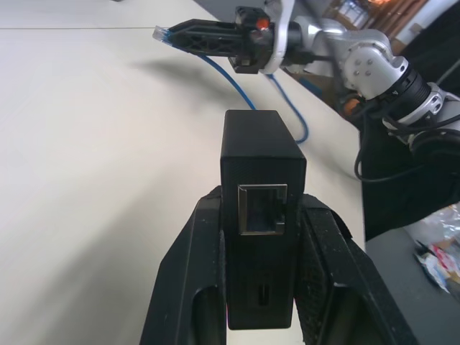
Q1. Does the box measure less than 40 millimeters from side to side?
A1. yes

Q2. What would the box measure tip to tip in mm? Answer in a sentence.
A2. At its longest, the box measures roughly 73 millimeters.

